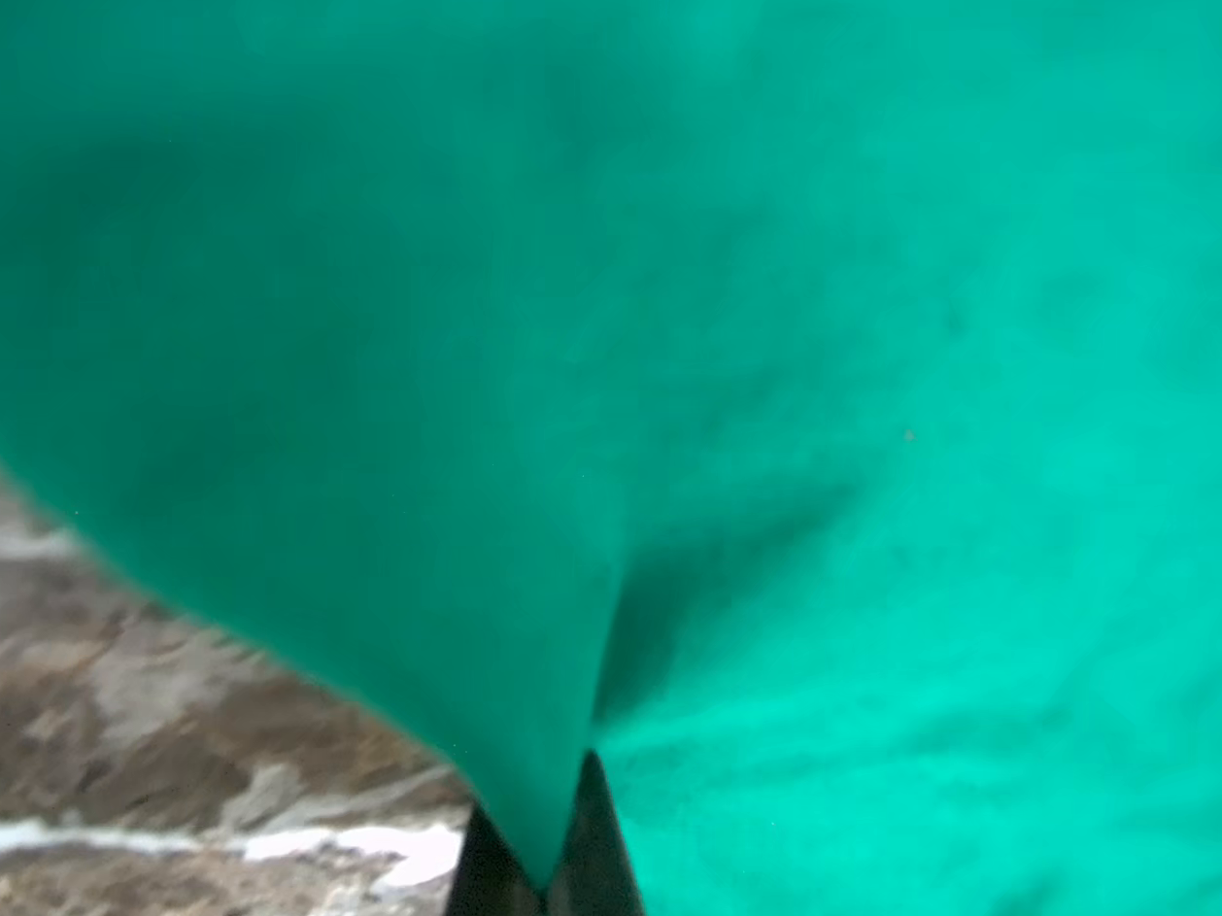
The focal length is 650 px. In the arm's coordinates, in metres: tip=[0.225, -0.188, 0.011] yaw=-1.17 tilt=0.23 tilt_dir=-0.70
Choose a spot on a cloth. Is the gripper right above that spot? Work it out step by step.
Cloth: pixel (723, 294)
Where the gripper would land: (537, 780)
Gap right in the image ≈ 0.020 m
Gap up in the image ≈ 0.068 m
Image right, in the arm's axes = (cos(yaw), sin(yaw)) = (cos(-1.17), sin(-1.17)) = (0.390, -0.921)
Image up, in the arm's axes = (-sin(yaw), cos(yaw)) = (0.921, 0.390)
Move = gap right · image right + gap up · image up = 0.020 · (0.390, -0.921) + 0.068 · (0.921, 0.390) = (0.070, 0.008) m
Goal = tip + move = (0.225, -0.188) + (0.070, 0.008) = (0.295, -0.180) m
Length of the move = √(0.070² + 0.008²) = 0.070 m
Lined up (within 0.02 m)? 0.070 ≥ 0.02, so no
